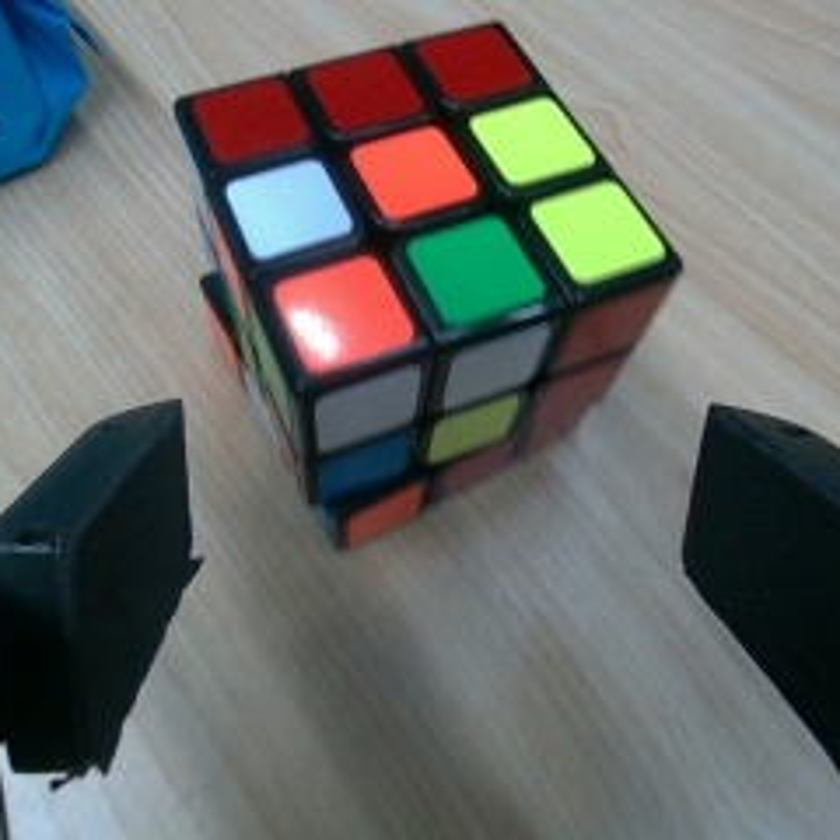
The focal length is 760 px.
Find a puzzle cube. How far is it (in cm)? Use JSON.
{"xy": [439, 281], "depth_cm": 10.1}
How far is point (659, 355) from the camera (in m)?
0.160
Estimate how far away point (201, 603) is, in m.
0.134
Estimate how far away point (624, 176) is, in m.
0.183
